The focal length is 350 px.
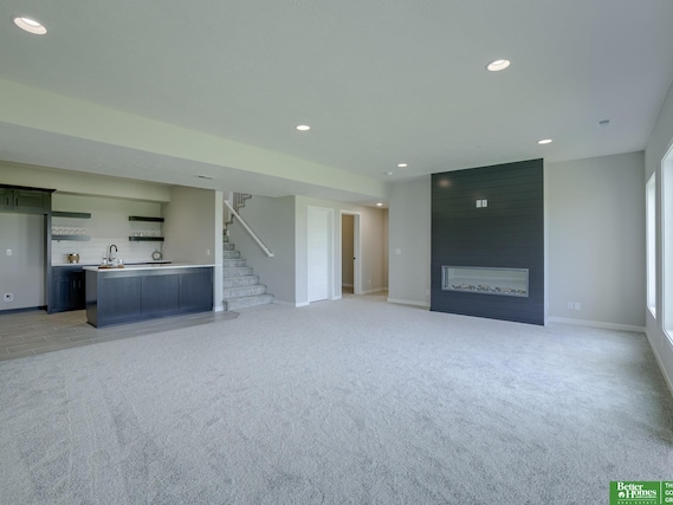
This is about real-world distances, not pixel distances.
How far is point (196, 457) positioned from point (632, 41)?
3.97 meters

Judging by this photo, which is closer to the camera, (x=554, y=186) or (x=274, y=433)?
(x=274, y=433)

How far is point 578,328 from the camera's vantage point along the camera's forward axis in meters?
5.59

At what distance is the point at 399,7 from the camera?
2.09m

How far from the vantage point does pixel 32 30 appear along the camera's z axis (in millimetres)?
2192

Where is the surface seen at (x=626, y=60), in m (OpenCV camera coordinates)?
(2.21, -1.47, 2.78)

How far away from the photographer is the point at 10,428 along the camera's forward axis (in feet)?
7.67

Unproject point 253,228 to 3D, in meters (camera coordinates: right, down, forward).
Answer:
(-2.01, -0.57, 8.37)

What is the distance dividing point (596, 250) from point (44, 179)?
981 centimetres

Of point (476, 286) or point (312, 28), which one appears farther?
point (476, 286)

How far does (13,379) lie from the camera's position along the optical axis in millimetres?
3197

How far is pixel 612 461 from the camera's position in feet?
6.95

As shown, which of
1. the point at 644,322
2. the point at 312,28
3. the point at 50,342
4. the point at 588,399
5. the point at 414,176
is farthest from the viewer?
the point at 414,176

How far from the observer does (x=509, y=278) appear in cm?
622

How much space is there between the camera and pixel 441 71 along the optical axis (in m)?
2.87

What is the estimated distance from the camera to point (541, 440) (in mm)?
2328

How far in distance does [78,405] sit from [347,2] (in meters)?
3.47

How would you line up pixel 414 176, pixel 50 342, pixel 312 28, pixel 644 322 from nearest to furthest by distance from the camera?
1. pixel 312 28
2. pixel 50 342
3. pixel 644 322
4. pixel 414 176

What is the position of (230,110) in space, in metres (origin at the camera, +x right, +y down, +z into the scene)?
(-1.10, -1.46, 3.57)

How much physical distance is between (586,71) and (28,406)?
5.20m

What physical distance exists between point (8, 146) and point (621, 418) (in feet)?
19.9

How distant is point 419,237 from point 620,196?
10.8 ft

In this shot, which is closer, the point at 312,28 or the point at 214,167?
the point at 312,28
